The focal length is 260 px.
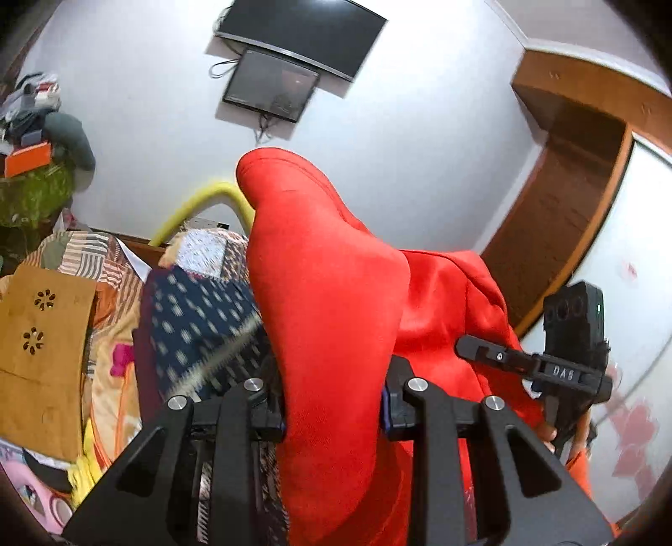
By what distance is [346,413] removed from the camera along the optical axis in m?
0.074

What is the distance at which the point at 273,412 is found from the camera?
0.233 ft

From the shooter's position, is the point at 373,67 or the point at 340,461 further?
the point at 373,67

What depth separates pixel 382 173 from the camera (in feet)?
4.709

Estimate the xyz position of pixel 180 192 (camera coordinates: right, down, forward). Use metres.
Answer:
(-0.824, -0.411, 1.141)

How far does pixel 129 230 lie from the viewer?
113.0 cm

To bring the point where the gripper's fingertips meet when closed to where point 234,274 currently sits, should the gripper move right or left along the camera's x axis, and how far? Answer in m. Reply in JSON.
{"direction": "left", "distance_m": 0.259}

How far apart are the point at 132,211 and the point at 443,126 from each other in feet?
6.260

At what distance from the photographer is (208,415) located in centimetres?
6.6

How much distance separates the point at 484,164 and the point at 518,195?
50.9cm

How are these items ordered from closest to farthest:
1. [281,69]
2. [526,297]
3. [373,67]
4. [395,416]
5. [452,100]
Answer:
[395,416] < [281,69] < [373,67] < [452,100] < [526,297]

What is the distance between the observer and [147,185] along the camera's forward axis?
1037 millimetres

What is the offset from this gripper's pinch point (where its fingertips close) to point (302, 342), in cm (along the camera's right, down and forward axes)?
(-1.0, -1.2, -5.2)

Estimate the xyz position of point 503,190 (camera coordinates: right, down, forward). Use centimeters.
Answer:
(143.1, -69.0, 179.1)

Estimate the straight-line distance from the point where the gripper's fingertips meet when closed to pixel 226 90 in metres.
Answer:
1.214

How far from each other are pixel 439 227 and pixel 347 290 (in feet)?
6.397

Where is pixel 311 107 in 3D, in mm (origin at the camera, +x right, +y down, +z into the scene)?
(-122, -807, 1091)

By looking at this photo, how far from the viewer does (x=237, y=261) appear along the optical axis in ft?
2.145

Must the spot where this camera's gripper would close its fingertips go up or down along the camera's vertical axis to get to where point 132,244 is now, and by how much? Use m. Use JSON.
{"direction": "up", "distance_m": 0.126}

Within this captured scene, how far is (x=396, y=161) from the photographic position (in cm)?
140.8

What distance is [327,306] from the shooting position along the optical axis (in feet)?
0.269

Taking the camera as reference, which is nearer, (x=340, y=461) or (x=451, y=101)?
(x=340, y=461)

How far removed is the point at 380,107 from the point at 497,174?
3.855ft

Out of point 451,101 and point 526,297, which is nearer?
point 451,101

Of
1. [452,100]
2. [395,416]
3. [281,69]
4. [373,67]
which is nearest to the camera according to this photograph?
[395,416]

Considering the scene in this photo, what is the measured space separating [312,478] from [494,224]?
2.391 meters

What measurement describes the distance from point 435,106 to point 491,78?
57.3cm
